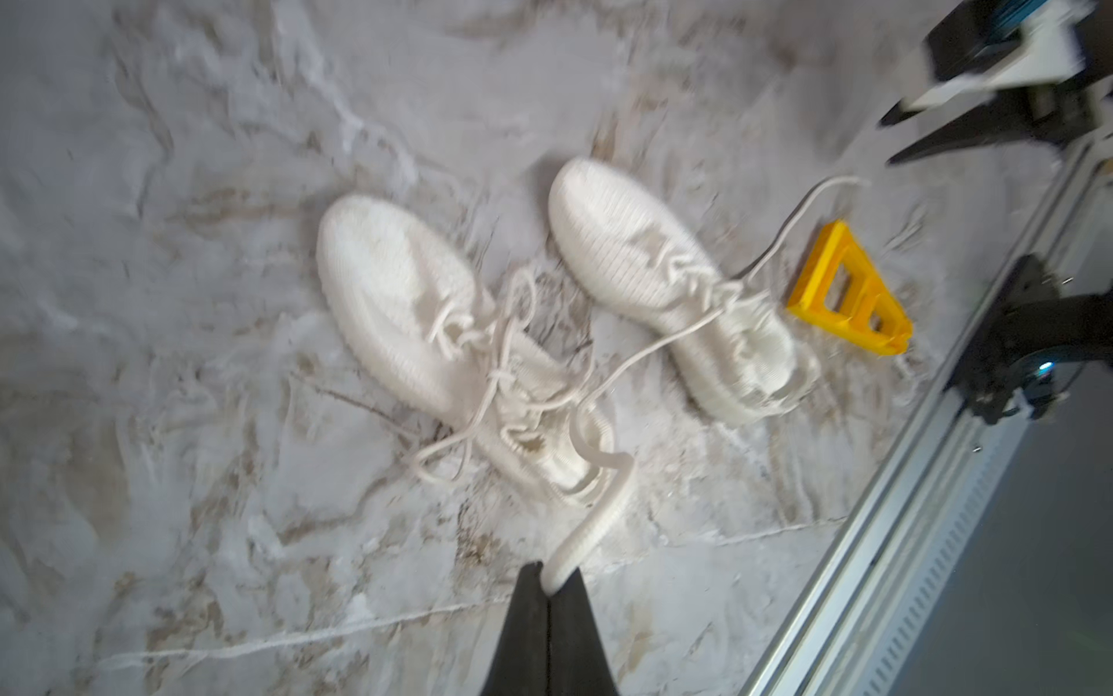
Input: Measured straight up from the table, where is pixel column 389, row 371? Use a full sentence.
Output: Relative to the table, the height of pixel column 389, row 371 is 2.3 centimetres.
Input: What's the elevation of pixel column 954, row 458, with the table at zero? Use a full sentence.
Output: Measured up from the table, pixel column 954, row 458 is at 0.0 centimetres.
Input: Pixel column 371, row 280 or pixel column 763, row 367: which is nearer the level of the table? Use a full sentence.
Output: The one that's lower is pixel column 371, row 280.
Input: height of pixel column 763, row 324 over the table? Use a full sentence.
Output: Measured up from the table, pixel column 763, row 324 is at 7.0 centimetres.
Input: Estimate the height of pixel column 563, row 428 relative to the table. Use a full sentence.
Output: Pixel column 563, row 428 is 6.4 centimetres above the table.
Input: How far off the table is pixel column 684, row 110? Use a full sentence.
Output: Pixel column 684, row 110 is 0.0 centimetres above the table.
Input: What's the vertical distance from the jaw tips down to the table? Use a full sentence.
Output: The fingertips are 19.5 centimetres off the table.
